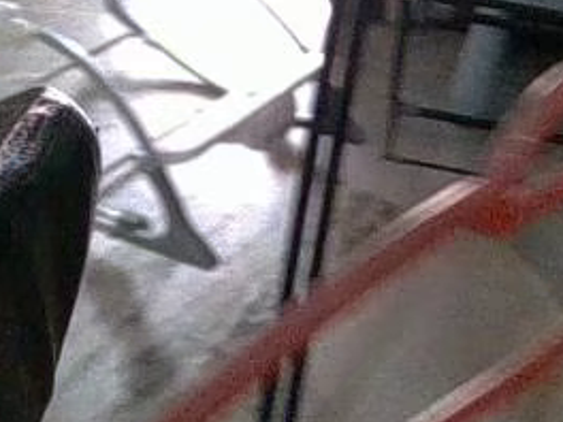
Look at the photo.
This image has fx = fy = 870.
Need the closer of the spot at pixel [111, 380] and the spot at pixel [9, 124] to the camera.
The spot at pixel [9, 124].
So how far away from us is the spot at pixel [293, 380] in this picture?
Roughly 35.0 inches.
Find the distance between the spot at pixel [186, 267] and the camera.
Roughly 48.0 inches.
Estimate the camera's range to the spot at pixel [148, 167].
Roughly 43.4 inches.
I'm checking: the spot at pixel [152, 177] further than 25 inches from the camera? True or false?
True.
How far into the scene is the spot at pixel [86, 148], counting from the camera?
Roughly 3.9 inches.
